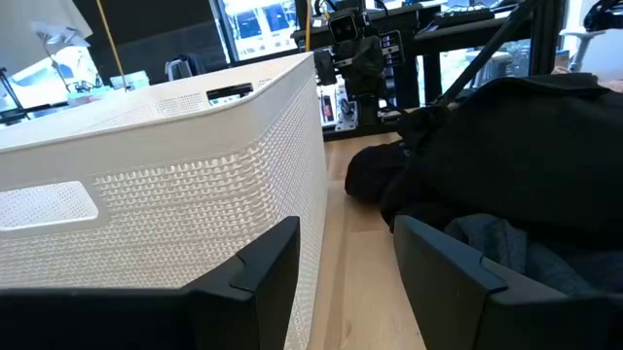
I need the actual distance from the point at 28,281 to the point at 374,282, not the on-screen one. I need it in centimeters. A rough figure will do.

About 29 centimeters, straight-line.

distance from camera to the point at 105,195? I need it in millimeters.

The camera is 186 millimeters from the point at 105,195.

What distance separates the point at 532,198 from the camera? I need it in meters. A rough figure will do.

Looks like 0.29 meters.

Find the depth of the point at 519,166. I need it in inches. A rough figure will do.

12 inches, roughly.

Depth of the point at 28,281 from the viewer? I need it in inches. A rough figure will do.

I'd estimate 9 inches.

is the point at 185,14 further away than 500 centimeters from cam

No

